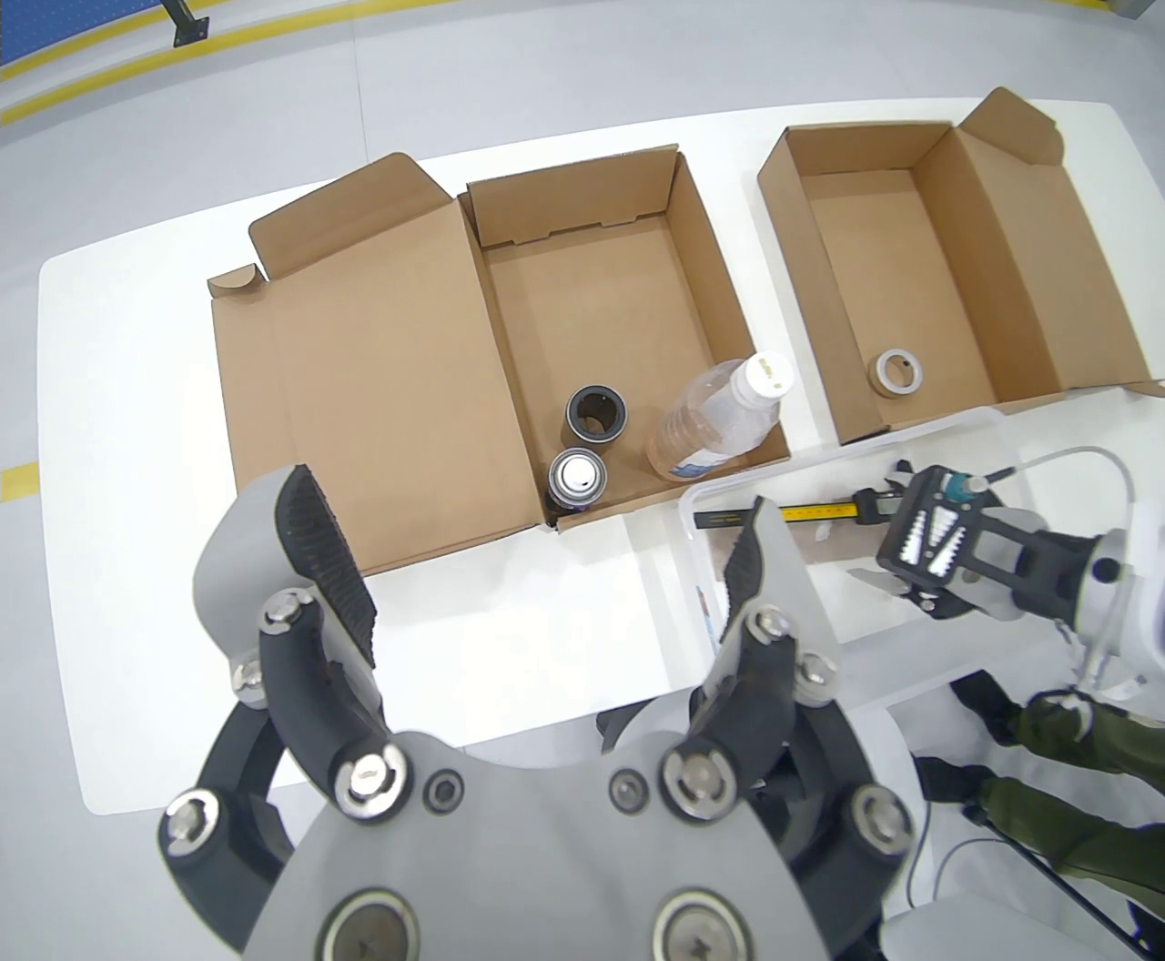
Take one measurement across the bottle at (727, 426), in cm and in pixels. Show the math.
True size ~ 6.5 cm
Opposite edges: (697, 377), (745, 454)
Size in the image = sqrt((745 - 697)**2 + (454 - 377)**2) = 91 px
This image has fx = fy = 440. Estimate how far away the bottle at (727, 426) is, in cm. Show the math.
Depth = focal length * true size / size in the image = 440 * 6.5 / 91 = 31.4 cm
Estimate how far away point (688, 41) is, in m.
1.461
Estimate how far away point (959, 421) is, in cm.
34.7
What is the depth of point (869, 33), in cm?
151.7
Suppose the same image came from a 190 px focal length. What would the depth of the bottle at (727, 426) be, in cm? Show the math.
Depth = focal length * true size / size in the image = 190 * 6.5 / 91 = 13.6 cm
